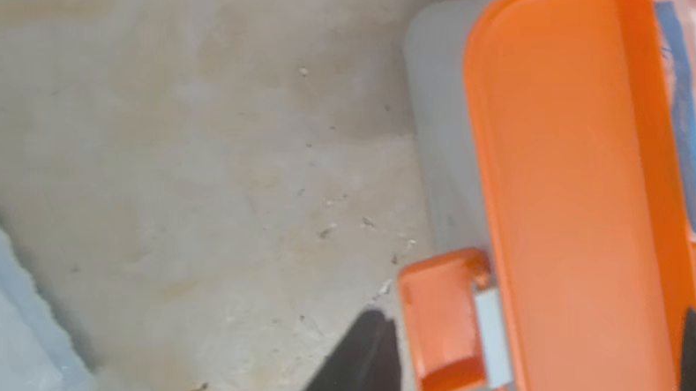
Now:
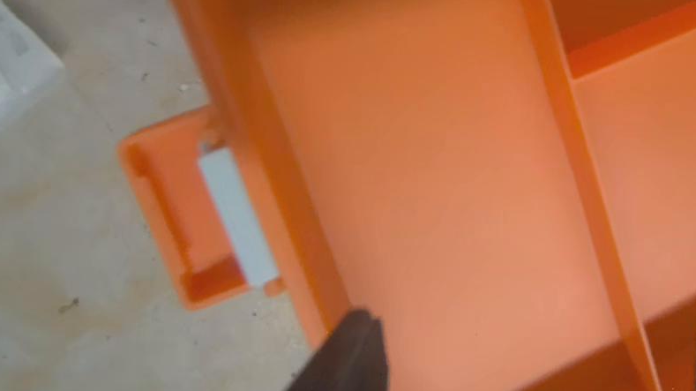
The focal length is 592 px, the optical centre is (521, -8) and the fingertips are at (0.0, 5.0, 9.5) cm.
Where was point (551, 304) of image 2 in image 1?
out of view
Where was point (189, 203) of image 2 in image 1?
[439, 325]
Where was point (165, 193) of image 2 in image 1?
[420, 316]
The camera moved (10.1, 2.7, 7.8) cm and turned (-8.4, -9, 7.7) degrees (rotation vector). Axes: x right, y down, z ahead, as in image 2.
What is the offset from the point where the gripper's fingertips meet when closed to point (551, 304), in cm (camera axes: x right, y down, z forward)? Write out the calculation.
Match in image 1: out of view, so can't triangulate
Depth by eye ≈ 17.4 cm
Right of the camera ≈ 0.9 cm
Down from the camera ≈ 8.5 cm
Offset = (right, down, depth) - fingertips = (0.9, 8.5, 17.4) - (0.0, 5.0, 9.5) = (0.9, 3.5, 7.9) cm
If I closed now, would that point be between the fingertips? no
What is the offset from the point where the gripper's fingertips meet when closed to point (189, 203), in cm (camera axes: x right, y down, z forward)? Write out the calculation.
Match in image 1: (439, 325)
Lens distortion: small
Corrected for the turn = (439, 325) rotated by (8.4, 9, -7.7) degrees = (571, 219)
Disparity in x = 571 - 189 = 382 px
Pixels from centre = 571 - 521 = 50 px
Depth = (focal length * move right - pixels from centre * move ahead) / disparity = (592 * 10.1 - 50 * 7.8) / 382 = (5979.2 - 390) / 382 = 5589.2 / 382 = 14.6 cm
Right of the camera ≈ -8.2 cm
Down from the camera ≈ 4.9 cm
Offset = (right, down, depth) - fingertips = (-8.2, 4.9, 14.6) - (0.0, 5.0, 9.5) = (-8.2, -0.1, 5.1) cm
If I closed now, would that point be between the fingertips? no
